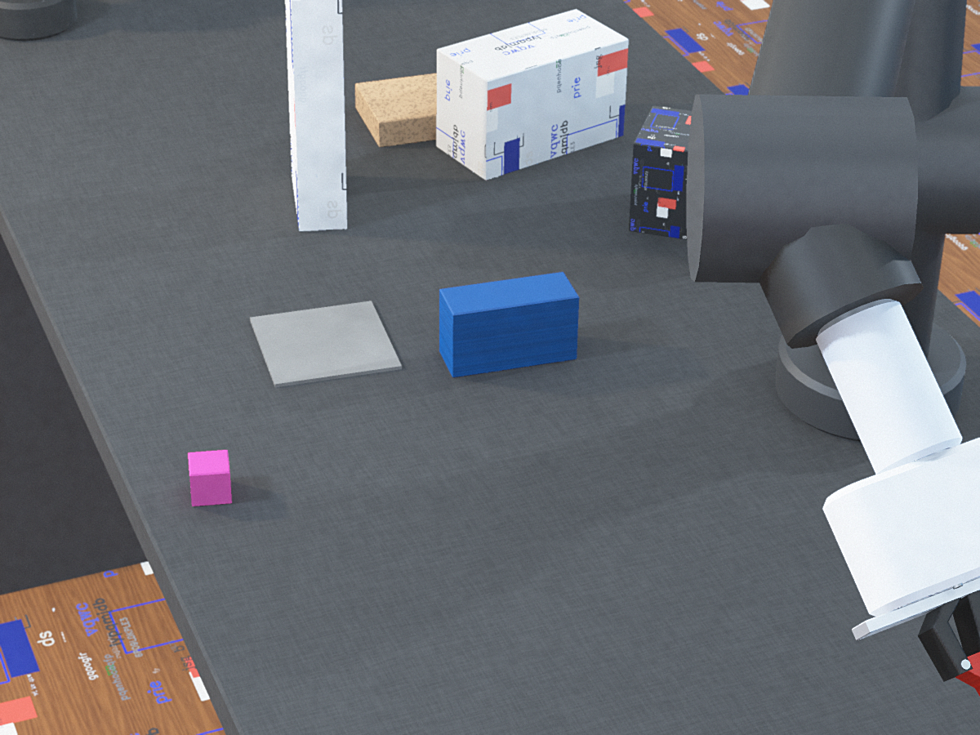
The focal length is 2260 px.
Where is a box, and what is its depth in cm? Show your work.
Pixel: (531, 93)
Opposite edges: (437, 121), (626, 67)
Apparent span = √((626 - 437)² + (121 - 67)²) = 197 px
Actual span ≈ 15.5 cm
Distance = focal length × actual span / apparent span = 2260 × 15.5 / 197 = 177.8 cm
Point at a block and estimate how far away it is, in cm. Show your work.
Pixel: (210, 478)
Opposite edges: (208, 452), (212, 504)
Apparent span = √((212 - 208)² + (504 - 452)²) = 52 px
Actual span ≈ 3.2 cm
Distance = focal length × actual span / apparent span = 2260 × 3.2 / 52 = 139.1 cm
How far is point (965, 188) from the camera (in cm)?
137.1
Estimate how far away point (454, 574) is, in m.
1.340
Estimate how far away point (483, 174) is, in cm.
174.8
